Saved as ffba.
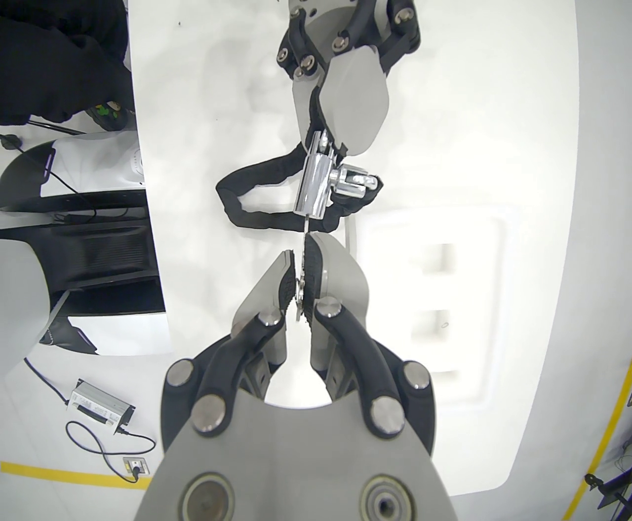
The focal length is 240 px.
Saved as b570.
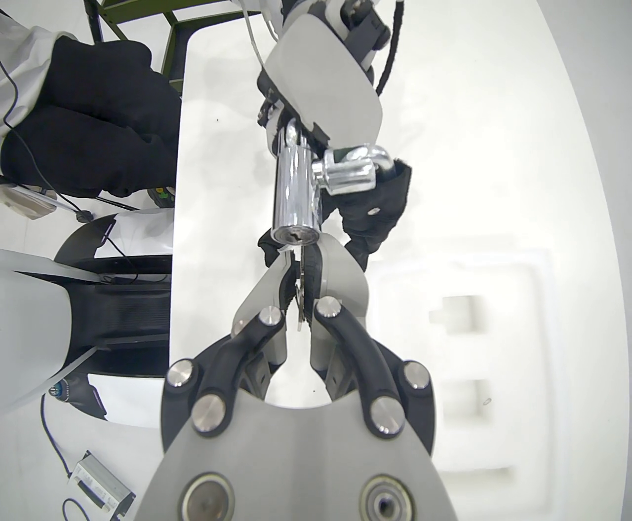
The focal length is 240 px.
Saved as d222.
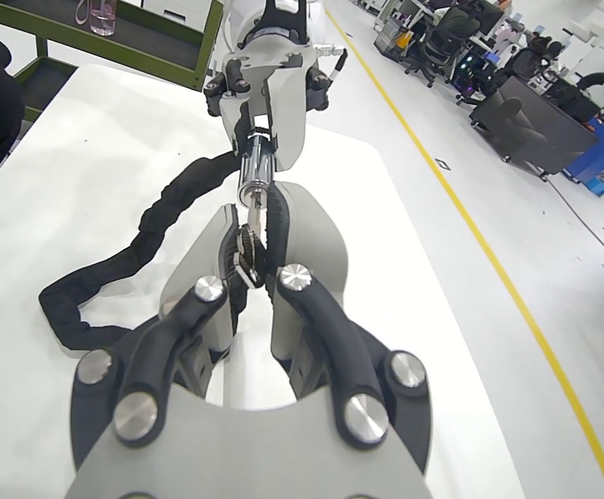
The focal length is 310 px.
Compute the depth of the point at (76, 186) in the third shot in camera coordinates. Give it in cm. 31.4
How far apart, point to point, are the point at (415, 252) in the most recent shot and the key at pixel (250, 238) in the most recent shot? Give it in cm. 45.2
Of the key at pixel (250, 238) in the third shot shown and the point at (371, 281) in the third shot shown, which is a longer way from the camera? point at (371, 281) in the third shot shown
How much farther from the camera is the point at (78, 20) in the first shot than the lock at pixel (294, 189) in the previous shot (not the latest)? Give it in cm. 26.2
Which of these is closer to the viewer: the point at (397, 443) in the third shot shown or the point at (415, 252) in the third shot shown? point at (397, 443) in the third shot shown
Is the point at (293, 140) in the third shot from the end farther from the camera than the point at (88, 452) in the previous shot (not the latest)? No.
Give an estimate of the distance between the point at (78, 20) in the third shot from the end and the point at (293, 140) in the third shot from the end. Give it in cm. 47.9
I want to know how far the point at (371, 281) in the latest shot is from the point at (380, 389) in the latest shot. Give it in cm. 37.2
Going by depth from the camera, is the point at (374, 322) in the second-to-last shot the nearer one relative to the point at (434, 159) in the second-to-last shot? Yes.
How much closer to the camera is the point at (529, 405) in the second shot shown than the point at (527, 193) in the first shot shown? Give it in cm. 8.0
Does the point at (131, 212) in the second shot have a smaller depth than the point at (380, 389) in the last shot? No.
